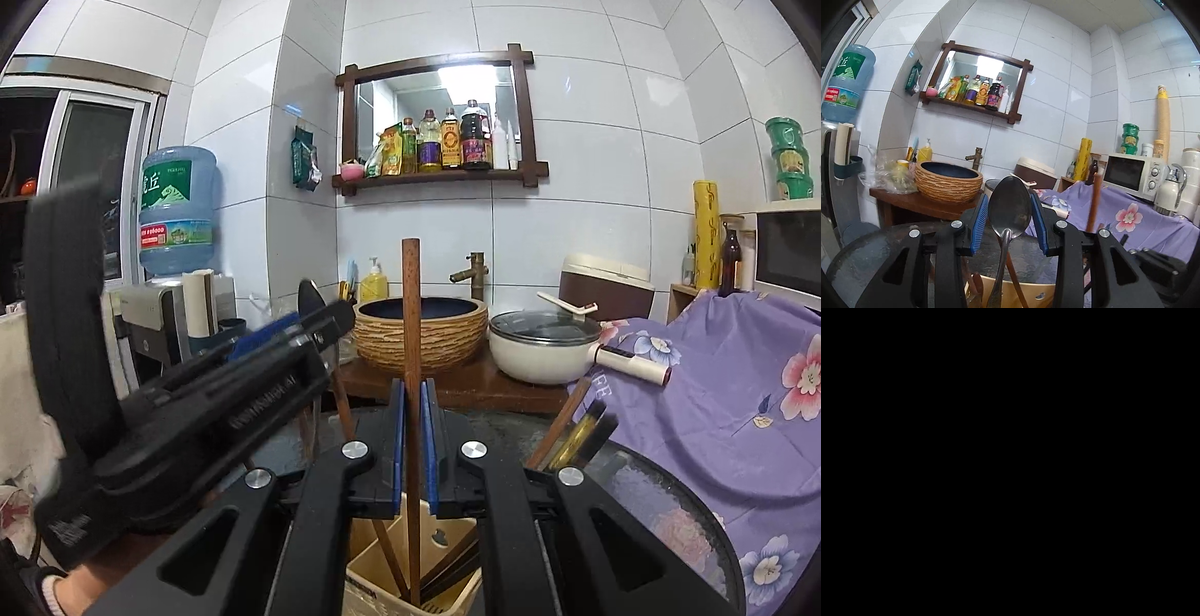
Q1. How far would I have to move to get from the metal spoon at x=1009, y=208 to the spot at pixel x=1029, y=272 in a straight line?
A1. 35.7 centimetres

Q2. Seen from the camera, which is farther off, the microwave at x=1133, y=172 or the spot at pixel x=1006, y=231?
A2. The microwave at x=1133, y=172

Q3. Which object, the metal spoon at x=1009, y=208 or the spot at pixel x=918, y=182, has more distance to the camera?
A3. The spot at pixel x=918, y=182

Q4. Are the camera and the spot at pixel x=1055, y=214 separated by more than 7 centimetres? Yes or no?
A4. Yes

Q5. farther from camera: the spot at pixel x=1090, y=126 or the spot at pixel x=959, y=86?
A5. The spot at pixel x=1090, y=126

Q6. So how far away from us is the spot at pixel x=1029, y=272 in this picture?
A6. 31.9 centimetres

